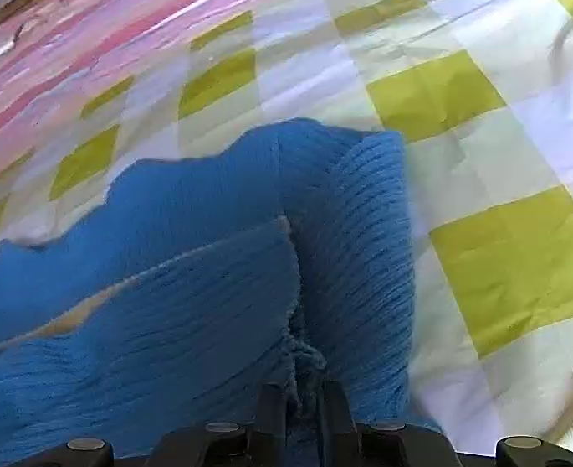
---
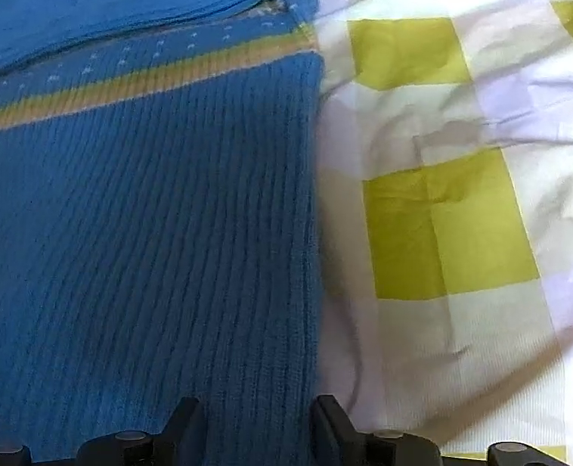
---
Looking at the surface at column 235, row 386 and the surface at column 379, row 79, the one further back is the surface at column 379, row 79.
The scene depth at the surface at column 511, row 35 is ten inches.
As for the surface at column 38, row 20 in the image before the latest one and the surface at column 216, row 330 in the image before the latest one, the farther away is the surface at column 38, row 20 in the image before the latest one.
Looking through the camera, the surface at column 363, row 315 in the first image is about eight inches away.
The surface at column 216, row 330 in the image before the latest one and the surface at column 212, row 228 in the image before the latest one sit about three inches from each other.
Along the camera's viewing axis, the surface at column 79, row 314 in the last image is eight inches out.
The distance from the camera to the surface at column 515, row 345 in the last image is six inches.
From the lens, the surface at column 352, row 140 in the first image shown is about ten inches away.
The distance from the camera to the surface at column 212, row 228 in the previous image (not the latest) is eleven inches.
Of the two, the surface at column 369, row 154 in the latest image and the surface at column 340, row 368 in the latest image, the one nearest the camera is the surface at column 340, row 368 in the latest image.
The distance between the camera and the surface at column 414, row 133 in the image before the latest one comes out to eleven inches.
